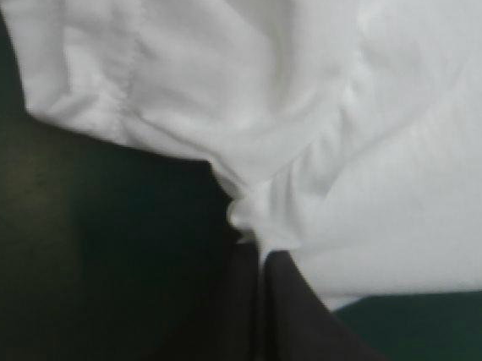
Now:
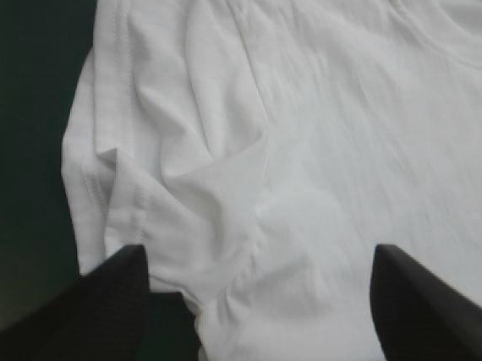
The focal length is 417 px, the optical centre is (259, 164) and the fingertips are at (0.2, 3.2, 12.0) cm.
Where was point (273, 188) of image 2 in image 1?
out of view
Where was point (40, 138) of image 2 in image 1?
out of view
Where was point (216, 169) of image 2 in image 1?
out of view
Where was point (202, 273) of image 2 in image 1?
[249, 134]
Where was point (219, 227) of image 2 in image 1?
[286, 51]
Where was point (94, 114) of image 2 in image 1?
out of view
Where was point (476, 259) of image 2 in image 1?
out of view
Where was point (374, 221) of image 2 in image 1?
out of view
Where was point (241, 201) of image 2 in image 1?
out of view
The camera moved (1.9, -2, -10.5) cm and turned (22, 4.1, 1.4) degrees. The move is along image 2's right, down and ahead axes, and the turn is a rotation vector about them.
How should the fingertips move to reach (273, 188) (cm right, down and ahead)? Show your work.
In image 1: out of view, so can't triangulate
Depth ~ 23.2 cm
Right of the camera = (x - centre x) * depth / focal length = (273 - 259) * 23.2 / 417 = 0.8 cm
Down from the camera = (y - centre y) * depth / focal length = (188 - 164) * 23.2 / 417 = 1.3 cm
Offset = (right, down, depth) - fingertips = (0.8, 1.3, 23.2) - (0.2, 3.2, 12.0) = (0.6, -1.9, 11.2) cm
If I closed now, would that point be between the fingertips? no
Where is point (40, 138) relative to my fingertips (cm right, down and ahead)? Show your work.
In image 1: out of view, so can't triangulate
Depth ~ 22.4 cm
Right of the camera ~ -11.6 cm
Down from the camera ~ -1.4 cm
Offset = (right, down, depth) - fingertips = (-11.6, -1.4, 22.4) - (0.2, 3.2, 12.0) = (-11.8, -4.6, 10.4) cm
If I closed now, would that point be between the fingertips? no
